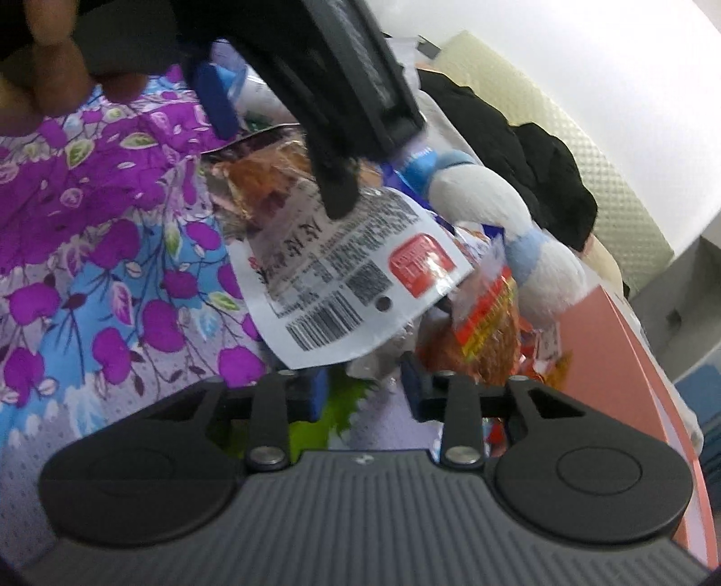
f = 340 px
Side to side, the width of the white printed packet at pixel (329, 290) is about 11 cm.
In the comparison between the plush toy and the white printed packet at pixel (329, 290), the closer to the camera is the white printed packet.
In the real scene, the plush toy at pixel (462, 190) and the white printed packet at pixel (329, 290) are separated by 24 cm, point to point.
